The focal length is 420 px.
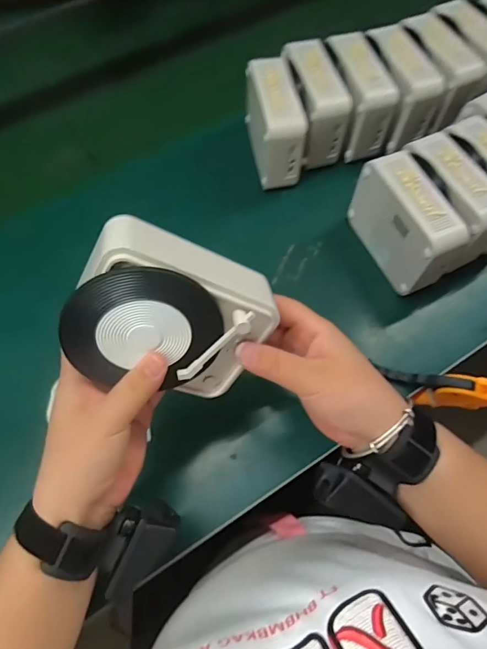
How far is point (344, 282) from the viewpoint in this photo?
1.584 ft

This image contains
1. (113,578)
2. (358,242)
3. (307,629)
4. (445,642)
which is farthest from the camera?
(358,242)

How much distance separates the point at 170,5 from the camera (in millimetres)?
781

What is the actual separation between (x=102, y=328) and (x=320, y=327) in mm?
155

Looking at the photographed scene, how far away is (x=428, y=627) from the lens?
22.4cm

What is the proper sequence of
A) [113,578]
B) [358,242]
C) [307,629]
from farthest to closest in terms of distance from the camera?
1. [358,242]
2. [113,578]
3. [307,629]

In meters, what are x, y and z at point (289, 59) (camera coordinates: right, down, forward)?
(0.055, -0.314, 0.501)

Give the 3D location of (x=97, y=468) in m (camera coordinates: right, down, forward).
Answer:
(-0.095, 0.093, 0.275)

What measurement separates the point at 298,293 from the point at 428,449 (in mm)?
227

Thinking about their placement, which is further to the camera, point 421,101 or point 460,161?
point 421,101

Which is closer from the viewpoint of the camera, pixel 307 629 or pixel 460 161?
pixel 307 629

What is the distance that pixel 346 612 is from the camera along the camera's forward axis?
247 mm

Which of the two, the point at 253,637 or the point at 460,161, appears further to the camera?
the point at 460,161

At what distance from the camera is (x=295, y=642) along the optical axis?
25.1cm

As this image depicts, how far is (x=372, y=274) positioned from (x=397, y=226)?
70 mm

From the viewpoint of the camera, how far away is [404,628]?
22.6 cm

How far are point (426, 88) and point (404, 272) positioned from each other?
222 millimetres

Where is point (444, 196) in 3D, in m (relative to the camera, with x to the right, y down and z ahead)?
(0.198, -0.126, 0.416)

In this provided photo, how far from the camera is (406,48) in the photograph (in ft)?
1.657

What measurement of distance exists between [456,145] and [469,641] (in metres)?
0.429

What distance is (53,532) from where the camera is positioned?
27.3 centimetres

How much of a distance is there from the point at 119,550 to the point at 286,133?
427mm

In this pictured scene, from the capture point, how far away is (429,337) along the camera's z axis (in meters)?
0.462
